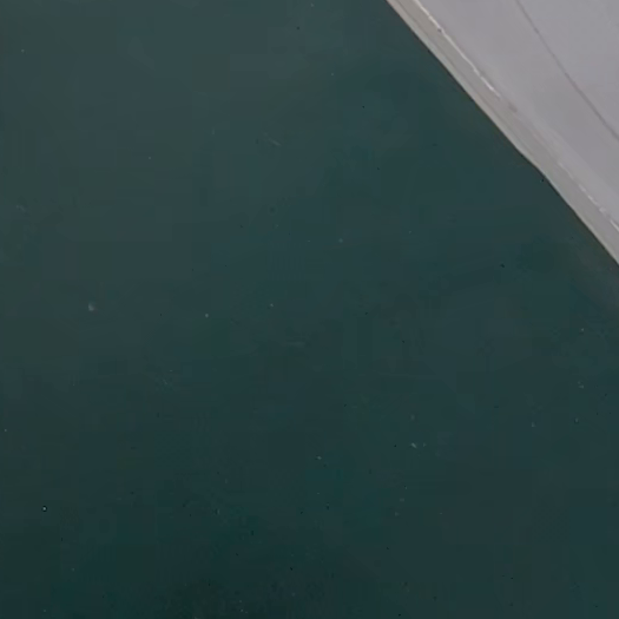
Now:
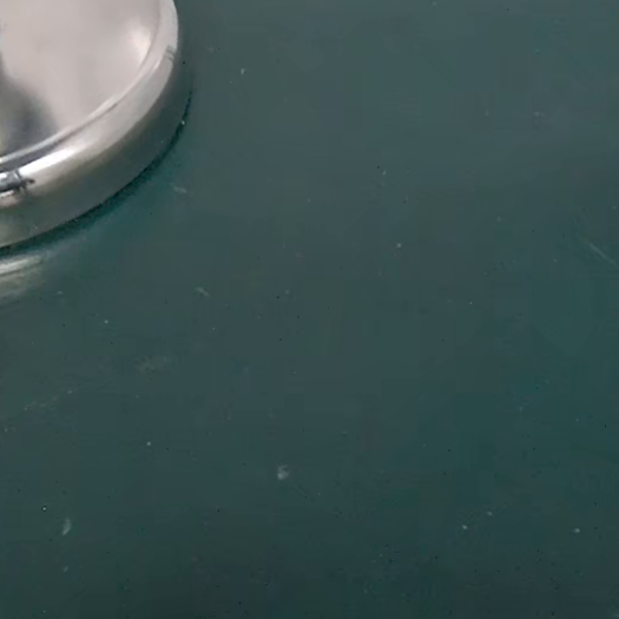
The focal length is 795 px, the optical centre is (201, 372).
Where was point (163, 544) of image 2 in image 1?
[17, 366]
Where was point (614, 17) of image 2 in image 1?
out of view
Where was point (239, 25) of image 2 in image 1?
[13, 16]
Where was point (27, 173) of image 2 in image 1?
out of view
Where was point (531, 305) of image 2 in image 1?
[239, 187]
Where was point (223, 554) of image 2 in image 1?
[58, 365]
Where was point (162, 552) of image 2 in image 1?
[18, 371]
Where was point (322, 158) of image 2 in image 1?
[89, 108]
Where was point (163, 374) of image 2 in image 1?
out of view
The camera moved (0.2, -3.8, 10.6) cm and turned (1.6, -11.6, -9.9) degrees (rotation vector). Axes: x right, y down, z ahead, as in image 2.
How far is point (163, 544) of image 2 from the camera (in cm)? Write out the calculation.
Same point in image 1: (17, 366)
Lens distortion: small, but non-square pixels can throw off triangulation
Depth by eye: about 18.7 cm
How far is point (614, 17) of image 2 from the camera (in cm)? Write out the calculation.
Same point in image 1: out of view, so can't triangulate
Depth by eye: about 32.1 cm
